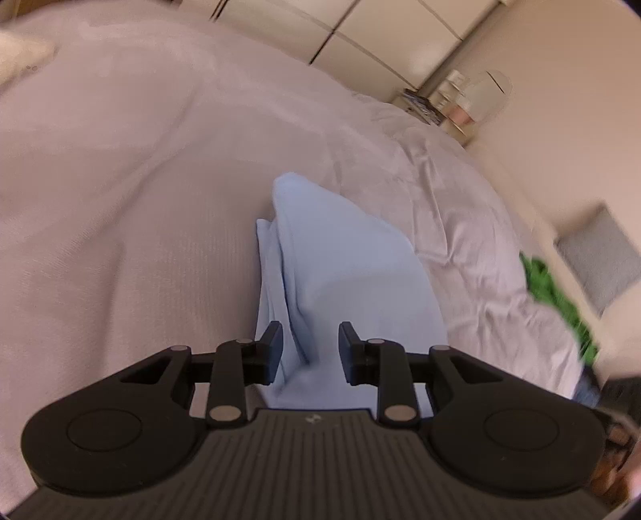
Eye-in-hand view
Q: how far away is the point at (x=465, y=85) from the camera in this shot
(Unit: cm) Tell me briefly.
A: The point at (x=465, y=85) has a depth from the camera of 161cm.
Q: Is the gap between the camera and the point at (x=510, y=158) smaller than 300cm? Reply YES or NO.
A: YES.
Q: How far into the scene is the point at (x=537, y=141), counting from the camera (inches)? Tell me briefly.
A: From the viewpoint of this photo, the point at (x=537, y=141) is 48in away.
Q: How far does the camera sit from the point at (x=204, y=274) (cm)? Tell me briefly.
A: In camera coordinates, the point at (x=204, y=274) has a depth of 22cm.
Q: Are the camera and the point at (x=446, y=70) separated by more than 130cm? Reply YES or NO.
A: YES.
